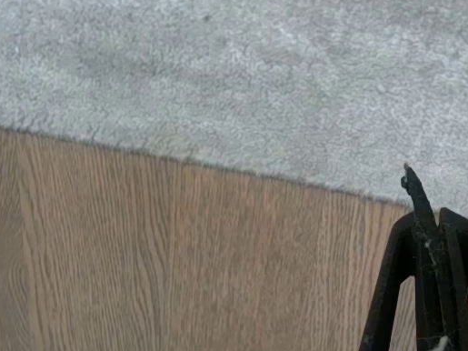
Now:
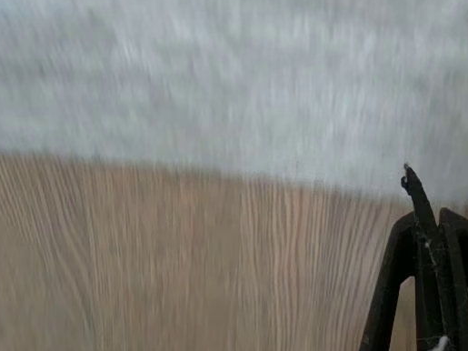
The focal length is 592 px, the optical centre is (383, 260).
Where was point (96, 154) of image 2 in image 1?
[190, 154]
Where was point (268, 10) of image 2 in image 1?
[369, 21]
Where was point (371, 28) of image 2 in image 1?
[467, 43]
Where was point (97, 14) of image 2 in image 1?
[211, 17]
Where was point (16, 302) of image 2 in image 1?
[92, 303]
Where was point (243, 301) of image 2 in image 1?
[311, 323]
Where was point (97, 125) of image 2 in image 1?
[196, 125]
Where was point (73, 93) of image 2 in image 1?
[178, 92]
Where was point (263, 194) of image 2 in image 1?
[345, 208]
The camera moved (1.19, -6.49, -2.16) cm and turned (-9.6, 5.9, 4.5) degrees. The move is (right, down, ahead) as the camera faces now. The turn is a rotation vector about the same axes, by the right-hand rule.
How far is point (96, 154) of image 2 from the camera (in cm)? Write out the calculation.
In image 1: (190, 154)
Lens distortion: small
Corrected for the turn = (190, 154) rotated by (9.6, -5.9, -4.5) degrees = (97, 60)
Shift in y = 60 - 154 = -94 px
Pixels from centre = 60 - 260 = -200 px
Depth = (focal length * move down - pixels from centre * move ahead) / shift = (592 * (-6.49) - (-200) * (-2.16)) / (-94) = (-3842.08 - 432) / (-94) = -4274.08 / (-94) = 45.5 cm
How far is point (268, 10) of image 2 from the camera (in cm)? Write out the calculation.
In image 1: (369, 21)
Lens distortion: small
Corrected for the turn = (369, 21) rotated by (9.6, -5.9, -4.5) degrees = (279, -103)
Shift in y = -103 - 10 = -113 px
Pixels from centre = -103 - 260 = -363 px
Depth = (focal length * move down - pixels from centre * move ahead) / shift = (592 * (-6.49) - (-363) * (-2.16)) / (-113) = (-3842.08 - 784.08) / (-113) = -4626.16 / (-113) = 40.9 cm
